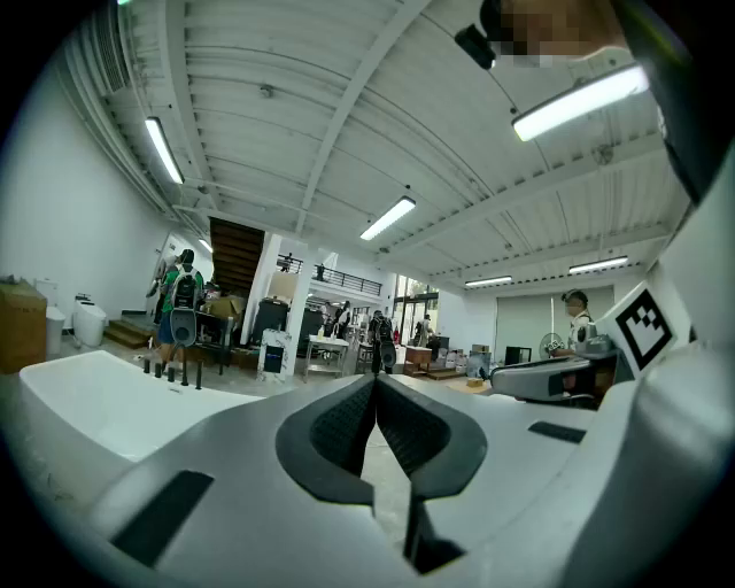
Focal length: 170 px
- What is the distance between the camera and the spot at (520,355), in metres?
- Approximately 3.50 m.
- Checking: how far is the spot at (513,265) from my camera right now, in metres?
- Depth: 2.96 m.
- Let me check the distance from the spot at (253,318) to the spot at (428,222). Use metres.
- About 3.83 m, straight-line.
